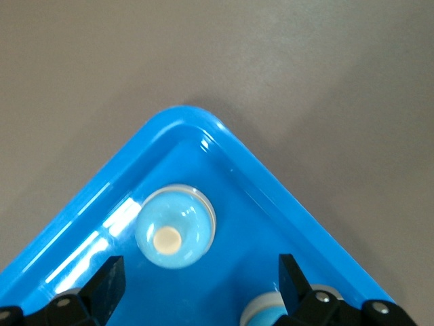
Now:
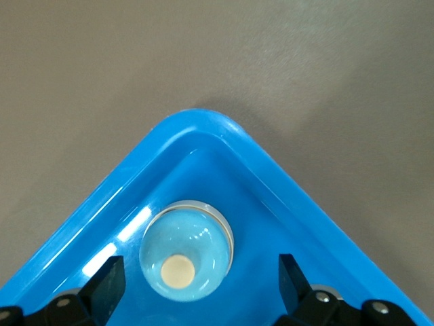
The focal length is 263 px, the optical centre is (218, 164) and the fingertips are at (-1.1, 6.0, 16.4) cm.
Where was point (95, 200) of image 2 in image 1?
[96, 183]
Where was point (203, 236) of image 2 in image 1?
[190, 213]
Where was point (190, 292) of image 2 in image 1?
[177, 258]
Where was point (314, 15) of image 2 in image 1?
[284, 28]
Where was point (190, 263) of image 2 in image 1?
[178, 234]
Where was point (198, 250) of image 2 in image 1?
[184, 225]
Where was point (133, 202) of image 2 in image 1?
[129, 186]
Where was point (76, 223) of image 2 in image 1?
[78, 204]
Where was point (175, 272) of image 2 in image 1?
[165, 240]
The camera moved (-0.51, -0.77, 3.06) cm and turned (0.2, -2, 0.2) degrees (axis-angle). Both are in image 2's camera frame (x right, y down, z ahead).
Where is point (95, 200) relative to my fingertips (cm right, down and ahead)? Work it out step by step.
Same point in image 1: (96, 183)
Lens distortion: small
With the camera's turn undone = (96, 183) rotated by (-0.2, 2, -0.2) degrees = (107, 184)
Parallax in y = 184 − 200 = -16 px
Pixels from centre = 184 − 164 = 20 px
Depth = (focal length × move down − pixels from centre × move ahead) / parallax = (263 × (-0.77) − 20 × 3.06) / (-16) = (-202.51 − 61.2) / (-16) = -263.71 / (-16) = 16.5 cm
Right of the camera = (x − centre x) × depth / focal length = (95 − 218) × 16.5 / 263 = -7.7 cm
Down from the camera = (y − centre y) × depth / focal length = (200 − 164) × 16.5 / 263 = 2.3 cm
Offset = (right, down, depth) − fingertips = (-7.7, 2.3, 16.5) − (-1.1, 6.0, 16.4) = (-6.6, -3.7, 0.1) cm
Between the fingers? no
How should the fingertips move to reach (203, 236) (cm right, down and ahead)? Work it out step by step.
Same point in image 1: (190, 213)
Lens distortion: small
With the camera's turn undone = (190, 213) rotated by (-0.2, 2, -0.2) degrees = (199, 214)
Parallax in y = 214 − 236 = -22 px
Pixels from centre = 214 − 164 = 50 px
Depth = (focal length × move down − pixels from centre × move ahead) / parallax = (263 × (-0.77) − 50 × 3.06) / (-22) = (-202.51 − 153) / (-22) = -355.51 / (-22) = 16.2 cm
Right of the camera = (x − centre x) × depth / focal length = (203 − 218) × 16.2 / 263 = -0.9 cm
Down from the camera = (y − centre y) × depth / focal length = (236 − 164) × 16.2 / 263 = 4.4 cm
Offset = (right, down, depth) − fingertips = (-0.9, 4.4, 16.2) − (-1.1, 6.0, 16.4) = (0.2, -1.6, -0.2) cm
Between the fingers? maybe
